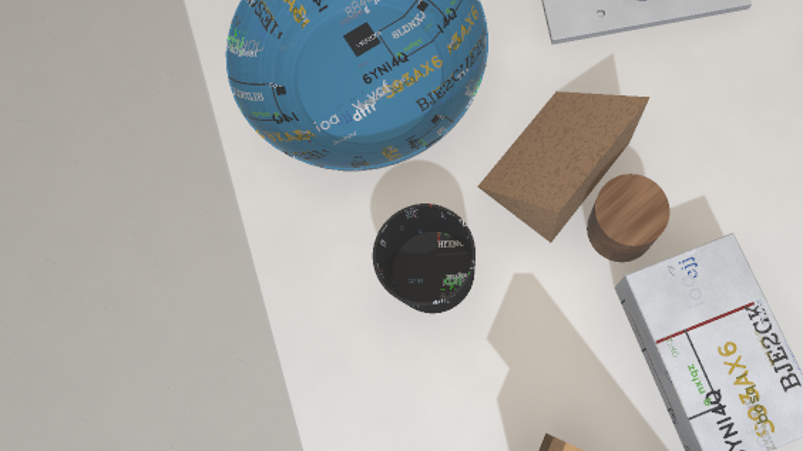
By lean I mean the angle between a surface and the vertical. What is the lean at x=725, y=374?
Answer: 90°
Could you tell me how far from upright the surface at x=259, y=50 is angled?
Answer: 35°
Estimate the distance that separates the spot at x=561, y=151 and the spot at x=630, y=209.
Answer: 2.2 inches
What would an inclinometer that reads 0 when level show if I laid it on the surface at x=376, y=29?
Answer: 0°
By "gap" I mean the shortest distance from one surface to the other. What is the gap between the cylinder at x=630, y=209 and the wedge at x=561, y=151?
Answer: 0.3 inches
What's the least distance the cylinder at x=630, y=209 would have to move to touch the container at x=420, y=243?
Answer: 3.1 inches
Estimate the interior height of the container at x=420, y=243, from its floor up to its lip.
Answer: 2.3 inches
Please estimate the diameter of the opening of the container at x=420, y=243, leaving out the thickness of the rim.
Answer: 2.3 inches
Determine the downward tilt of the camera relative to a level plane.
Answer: 75°
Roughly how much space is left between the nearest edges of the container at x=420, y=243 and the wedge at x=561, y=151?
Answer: 1.4 inches
